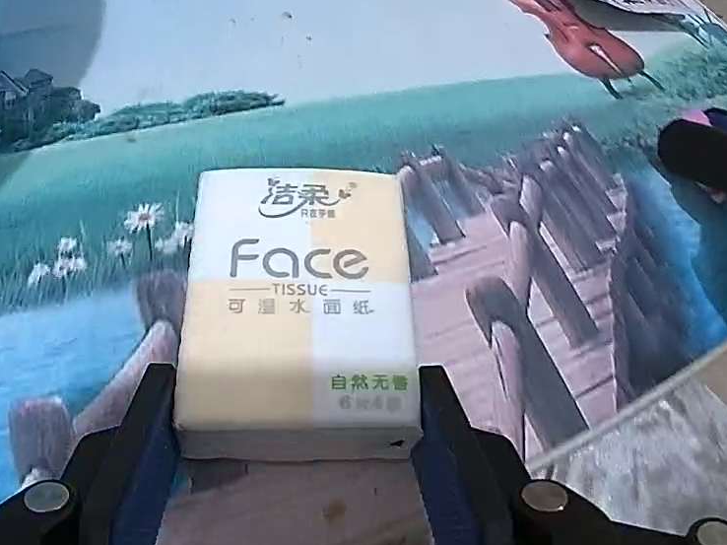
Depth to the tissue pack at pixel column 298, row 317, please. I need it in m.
0.115 m
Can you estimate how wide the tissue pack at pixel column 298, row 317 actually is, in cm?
4.5 cm
